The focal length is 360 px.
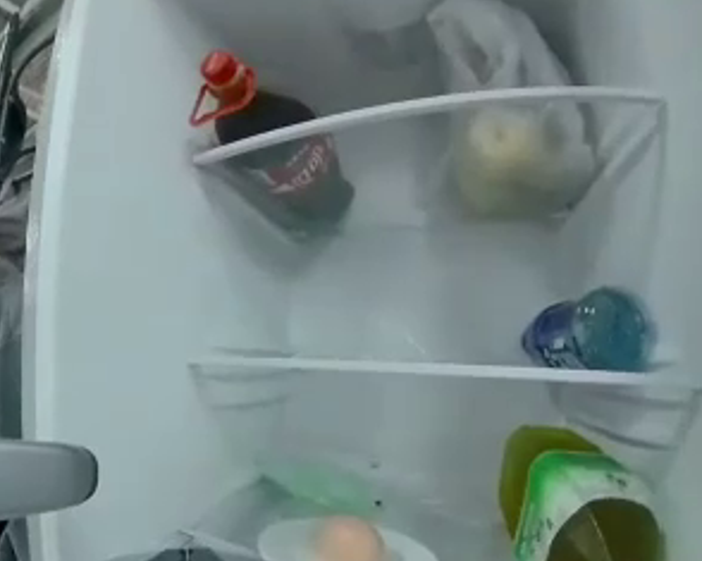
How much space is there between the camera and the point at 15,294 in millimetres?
338

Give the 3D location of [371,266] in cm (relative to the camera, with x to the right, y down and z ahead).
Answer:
(3.0, -2.1, 57.4)

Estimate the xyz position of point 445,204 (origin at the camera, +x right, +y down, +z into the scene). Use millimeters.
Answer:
(135, -109, 566)

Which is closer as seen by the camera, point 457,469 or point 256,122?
point 256,122

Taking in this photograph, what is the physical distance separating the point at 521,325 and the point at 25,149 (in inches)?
35.50

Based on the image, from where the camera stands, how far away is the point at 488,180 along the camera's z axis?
446 mm

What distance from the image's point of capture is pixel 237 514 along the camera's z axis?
13.03 inches

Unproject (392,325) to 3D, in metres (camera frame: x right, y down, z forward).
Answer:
(0.061, 0.063, 0.549)

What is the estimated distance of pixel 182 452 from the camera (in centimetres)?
27.6

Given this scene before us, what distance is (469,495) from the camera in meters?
0.467

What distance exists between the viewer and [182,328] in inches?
11.68

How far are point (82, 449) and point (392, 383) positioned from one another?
0.474 meters

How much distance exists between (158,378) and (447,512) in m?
0.407

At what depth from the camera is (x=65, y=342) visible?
0.171 meters

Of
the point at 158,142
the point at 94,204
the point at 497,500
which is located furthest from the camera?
the point at 497,500

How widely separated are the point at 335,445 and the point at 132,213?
43.6cm

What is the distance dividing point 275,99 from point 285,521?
41.0cm

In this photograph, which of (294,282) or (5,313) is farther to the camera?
(294,282)

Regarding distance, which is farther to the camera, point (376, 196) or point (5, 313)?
point (376, 196)

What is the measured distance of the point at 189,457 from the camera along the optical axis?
0.286 m

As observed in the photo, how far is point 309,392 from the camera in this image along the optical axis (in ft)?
1.795

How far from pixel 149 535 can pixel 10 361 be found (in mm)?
300

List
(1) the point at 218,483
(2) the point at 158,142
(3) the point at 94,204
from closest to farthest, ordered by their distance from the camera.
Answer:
(3) the point at 94,204 → (2) the point at 158,142 → (1) the point at 218,483
